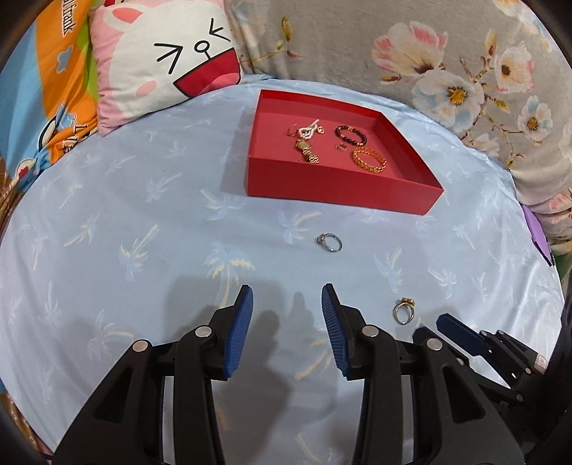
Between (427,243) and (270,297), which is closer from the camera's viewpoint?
(270,297)

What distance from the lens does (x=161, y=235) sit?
0.182m

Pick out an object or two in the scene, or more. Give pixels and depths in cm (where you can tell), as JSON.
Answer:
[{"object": "cartoon-face pillow", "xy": [168, 61], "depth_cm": 27.9}, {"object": "gold bangle", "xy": [369, 160]}, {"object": "red tray", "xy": [340, 191], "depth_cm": 22.7}, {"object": "silver ring", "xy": [330, 243]}, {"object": "black bead bracelet", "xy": [351, 135]}, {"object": "grey floral cover", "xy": [429, 54]}]

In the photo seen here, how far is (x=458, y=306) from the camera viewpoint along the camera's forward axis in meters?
0.183

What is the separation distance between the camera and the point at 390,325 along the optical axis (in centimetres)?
16.4

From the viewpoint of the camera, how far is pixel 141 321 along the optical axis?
0.436 ft

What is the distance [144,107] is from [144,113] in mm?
15

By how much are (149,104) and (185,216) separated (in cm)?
30.0

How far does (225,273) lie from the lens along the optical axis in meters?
0.172

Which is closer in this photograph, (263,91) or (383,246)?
(383,246)

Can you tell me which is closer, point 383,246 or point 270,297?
point 270,297

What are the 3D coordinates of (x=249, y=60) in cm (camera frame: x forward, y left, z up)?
(47.1, 10.2, 47.9)

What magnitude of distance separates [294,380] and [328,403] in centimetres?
3.2

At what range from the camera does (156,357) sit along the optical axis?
6.5 centimetres

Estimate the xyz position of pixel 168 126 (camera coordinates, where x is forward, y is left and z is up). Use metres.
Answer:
(0.307, 0.201, 0.182)

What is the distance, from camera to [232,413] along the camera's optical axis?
0.108 metres

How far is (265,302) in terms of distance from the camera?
0.164 metres

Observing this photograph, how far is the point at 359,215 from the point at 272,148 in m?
0.150
